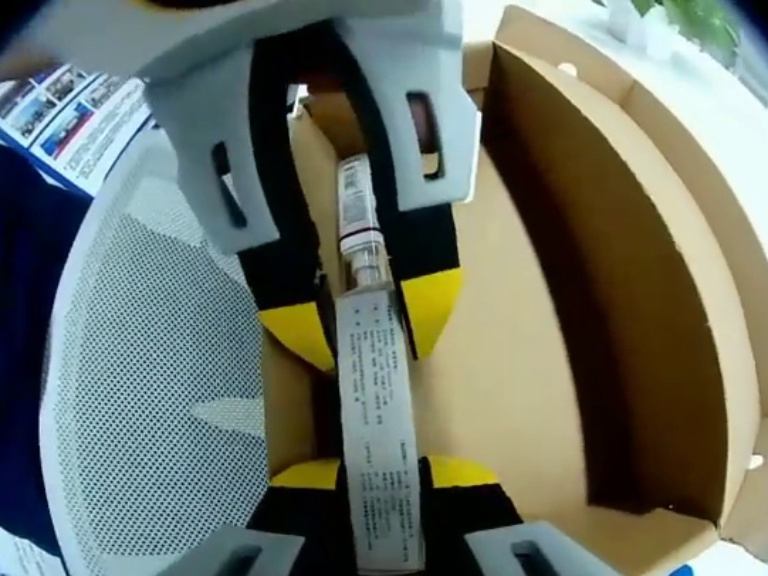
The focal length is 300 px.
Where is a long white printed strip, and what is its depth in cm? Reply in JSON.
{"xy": [375, 396], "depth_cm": 10.9}
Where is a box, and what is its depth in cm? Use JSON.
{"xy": [609, 366], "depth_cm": 12.3}
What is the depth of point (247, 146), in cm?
6.3
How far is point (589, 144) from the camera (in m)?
0.09
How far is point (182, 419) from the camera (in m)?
0.17
